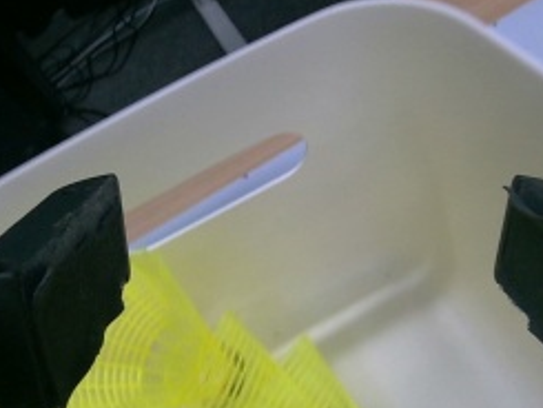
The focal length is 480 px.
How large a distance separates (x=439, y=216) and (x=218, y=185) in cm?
15.8

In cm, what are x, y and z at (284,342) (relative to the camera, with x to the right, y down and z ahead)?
(0.7, 7.2, 24.6)

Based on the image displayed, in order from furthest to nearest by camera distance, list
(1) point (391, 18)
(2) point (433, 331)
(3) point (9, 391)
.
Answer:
(2) point (433, 331) → (1) point (391, 18) → (3) point (9, 391)

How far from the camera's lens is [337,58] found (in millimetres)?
162

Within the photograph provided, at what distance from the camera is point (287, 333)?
247mm

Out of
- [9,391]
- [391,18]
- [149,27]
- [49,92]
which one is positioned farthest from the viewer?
[149,27]

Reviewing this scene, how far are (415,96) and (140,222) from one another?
0.698ft

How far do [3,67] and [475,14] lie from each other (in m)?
1.141

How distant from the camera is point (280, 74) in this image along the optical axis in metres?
0.161

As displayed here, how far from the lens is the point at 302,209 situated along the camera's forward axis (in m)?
0.211

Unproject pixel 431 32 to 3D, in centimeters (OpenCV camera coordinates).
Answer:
(4.7, -5.1, 14.3)

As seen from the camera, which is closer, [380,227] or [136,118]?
[136,118]

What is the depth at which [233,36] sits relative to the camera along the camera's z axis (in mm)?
1447

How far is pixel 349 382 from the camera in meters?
0.226

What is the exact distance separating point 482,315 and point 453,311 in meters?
0.015

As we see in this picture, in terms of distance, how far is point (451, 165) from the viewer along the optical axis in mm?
183

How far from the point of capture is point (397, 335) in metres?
0.233

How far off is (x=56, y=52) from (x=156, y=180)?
1.744m

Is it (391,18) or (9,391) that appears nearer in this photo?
(9,391)

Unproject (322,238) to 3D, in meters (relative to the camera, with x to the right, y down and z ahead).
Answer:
(0.024, 0.016, 0.226)

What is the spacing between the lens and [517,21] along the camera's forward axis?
0.332 m

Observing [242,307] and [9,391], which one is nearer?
[9,391]
